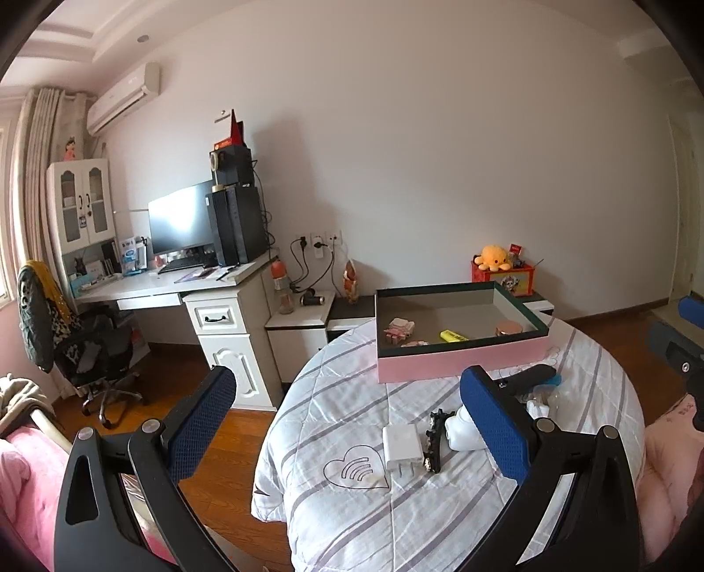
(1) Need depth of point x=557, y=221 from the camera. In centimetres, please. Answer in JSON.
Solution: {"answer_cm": 127.6}
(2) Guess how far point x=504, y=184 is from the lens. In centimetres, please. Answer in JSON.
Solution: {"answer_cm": 126.3}
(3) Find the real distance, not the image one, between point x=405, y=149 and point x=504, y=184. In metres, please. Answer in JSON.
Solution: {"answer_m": 0.607}
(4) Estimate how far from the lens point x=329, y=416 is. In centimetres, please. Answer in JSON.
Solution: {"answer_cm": 32.2}
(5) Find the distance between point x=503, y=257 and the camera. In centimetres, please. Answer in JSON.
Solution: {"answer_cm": 121.5}
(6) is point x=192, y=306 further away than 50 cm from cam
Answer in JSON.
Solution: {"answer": true}
